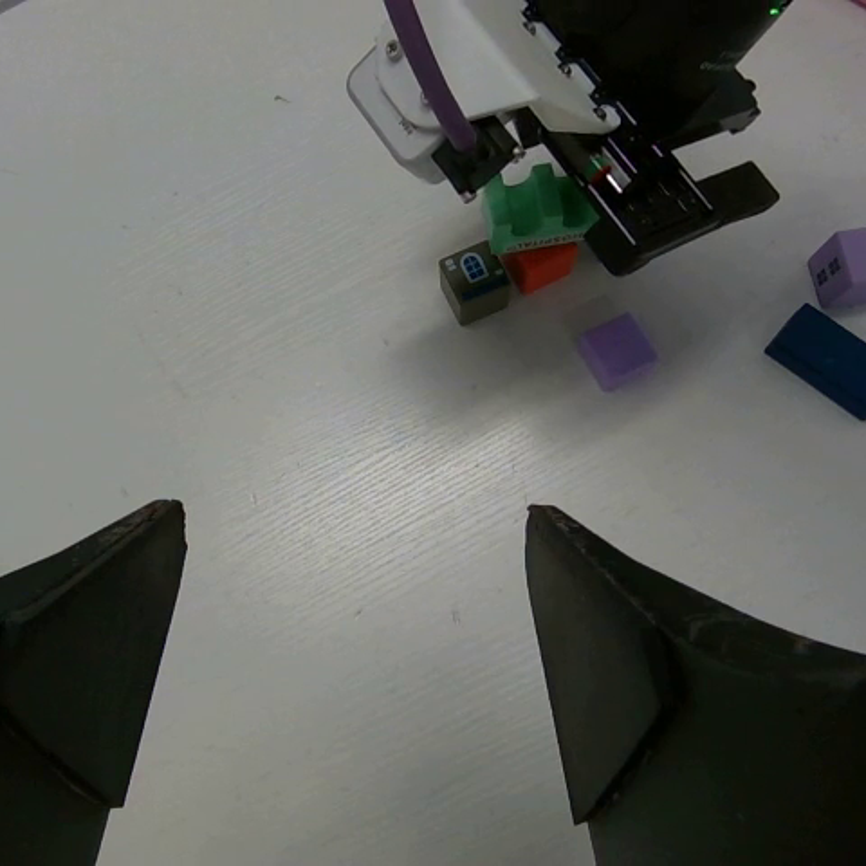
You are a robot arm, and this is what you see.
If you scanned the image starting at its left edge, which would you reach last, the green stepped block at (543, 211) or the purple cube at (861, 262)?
the purple cube
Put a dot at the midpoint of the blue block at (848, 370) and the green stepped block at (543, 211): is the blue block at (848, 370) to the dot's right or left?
right
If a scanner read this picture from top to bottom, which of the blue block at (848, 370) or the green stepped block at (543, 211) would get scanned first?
the green stepped block
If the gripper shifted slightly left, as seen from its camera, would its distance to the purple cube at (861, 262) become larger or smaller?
larger
